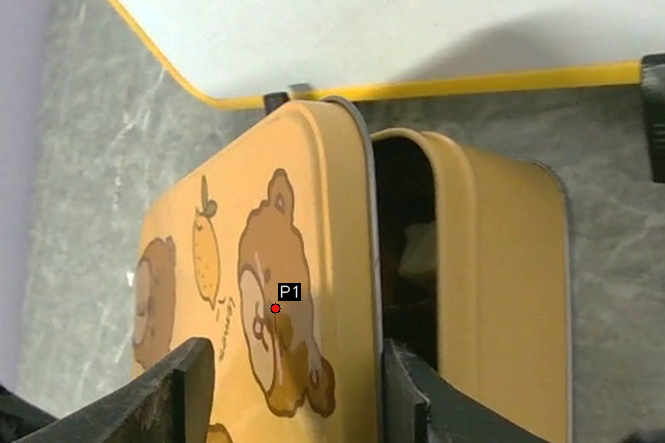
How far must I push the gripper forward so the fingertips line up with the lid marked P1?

Approx. 0.009 metres.

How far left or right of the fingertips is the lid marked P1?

Left: 0.005 metres.

